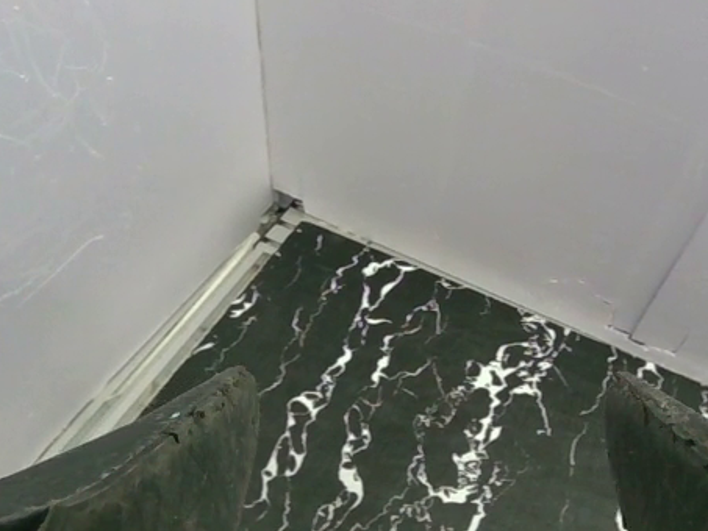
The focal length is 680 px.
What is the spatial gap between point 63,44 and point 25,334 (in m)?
0.20

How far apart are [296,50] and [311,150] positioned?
10.2 cm

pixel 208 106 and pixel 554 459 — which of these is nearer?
pixel 554 459

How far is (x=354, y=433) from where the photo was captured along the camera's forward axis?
21.56 inches

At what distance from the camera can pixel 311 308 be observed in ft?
2.08

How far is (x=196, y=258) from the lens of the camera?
668 millimetres

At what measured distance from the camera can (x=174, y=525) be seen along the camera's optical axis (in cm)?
10.4

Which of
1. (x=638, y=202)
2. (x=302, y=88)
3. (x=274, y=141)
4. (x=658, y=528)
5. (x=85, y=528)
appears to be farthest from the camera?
(x=274, y=141)

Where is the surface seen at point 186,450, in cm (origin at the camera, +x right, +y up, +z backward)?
(-2.6, -3.0, -11.0)

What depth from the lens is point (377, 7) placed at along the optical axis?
53.5 cm

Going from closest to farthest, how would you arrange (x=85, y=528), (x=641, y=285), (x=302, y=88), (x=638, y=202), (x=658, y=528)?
(x=85, y=528) → (x=658, y=528) → (x=638, y=202) → (x=641, y=285) → (x=302, y=88)

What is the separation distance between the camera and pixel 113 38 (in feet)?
1.53

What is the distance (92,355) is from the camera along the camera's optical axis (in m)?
0.58

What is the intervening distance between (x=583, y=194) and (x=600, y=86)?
97 mm

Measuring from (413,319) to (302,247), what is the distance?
5.41 inches

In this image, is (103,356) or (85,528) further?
(103,356)

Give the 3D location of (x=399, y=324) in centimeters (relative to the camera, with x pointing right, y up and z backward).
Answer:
(4.4, -5.5, -62.5)

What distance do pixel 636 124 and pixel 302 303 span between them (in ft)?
1.08

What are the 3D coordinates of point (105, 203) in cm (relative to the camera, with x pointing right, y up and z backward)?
(-18.0, 4.4, -52.4)

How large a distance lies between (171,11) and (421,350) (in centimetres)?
33.2

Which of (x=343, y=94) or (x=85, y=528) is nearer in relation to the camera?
(x=85, y=528)

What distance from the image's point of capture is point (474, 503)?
50.8 centimetres

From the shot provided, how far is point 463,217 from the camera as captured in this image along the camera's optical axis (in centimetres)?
63.1
